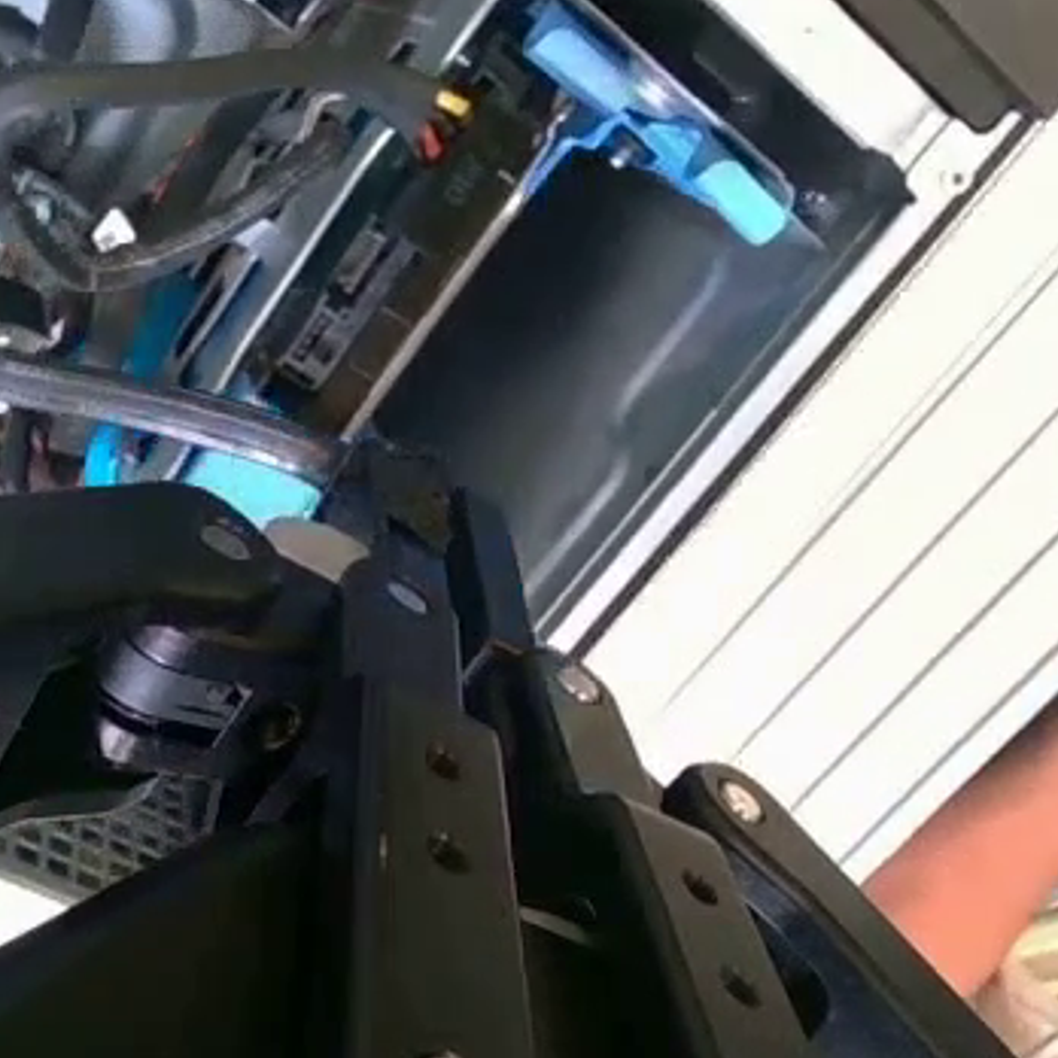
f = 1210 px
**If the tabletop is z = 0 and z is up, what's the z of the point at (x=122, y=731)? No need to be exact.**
0.24 m

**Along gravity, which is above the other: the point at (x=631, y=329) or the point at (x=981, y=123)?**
the point at (x=981, y=123)

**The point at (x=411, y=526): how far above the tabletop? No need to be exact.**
0.21 m

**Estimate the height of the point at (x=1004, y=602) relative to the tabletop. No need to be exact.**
0.00 m

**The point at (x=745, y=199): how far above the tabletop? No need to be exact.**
0.16 m

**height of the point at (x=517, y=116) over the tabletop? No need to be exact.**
0.15 m

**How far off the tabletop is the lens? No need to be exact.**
0.33 m

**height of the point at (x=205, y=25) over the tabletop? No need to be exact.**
0.00 m

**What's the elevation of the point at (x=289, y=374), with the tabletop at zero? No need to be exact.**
0.14 m

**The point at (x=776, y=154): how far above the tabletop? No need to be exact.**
0.15 m

